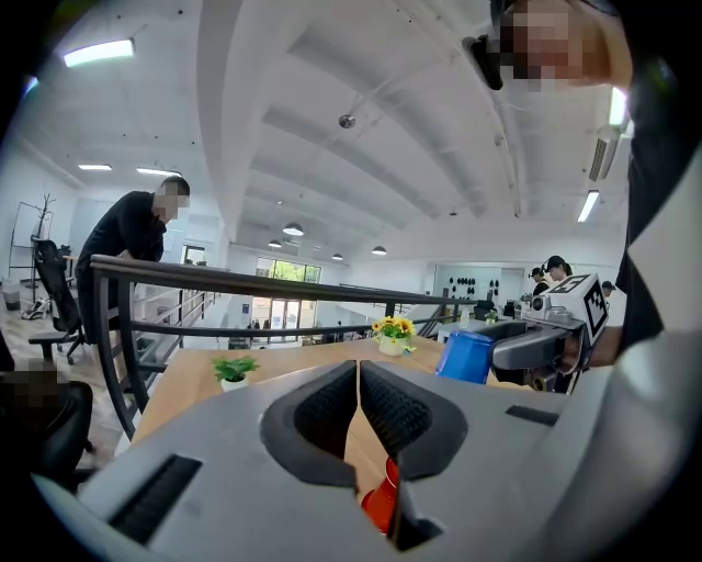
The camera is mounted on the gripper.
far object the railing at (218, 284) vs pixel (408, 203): pixel (408, 203)
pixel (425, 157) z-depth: 277 centimeters
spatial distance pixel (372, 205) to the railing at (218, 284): 532 centimeters
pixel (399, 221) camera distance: 599 centimeters
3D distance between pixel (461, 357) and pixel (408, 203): 542 centimeters
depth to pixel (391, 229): 652 centimeters
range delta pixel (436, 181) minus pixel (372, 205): -167 centimeters
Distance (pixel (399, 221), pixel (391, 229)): 61 centimeters
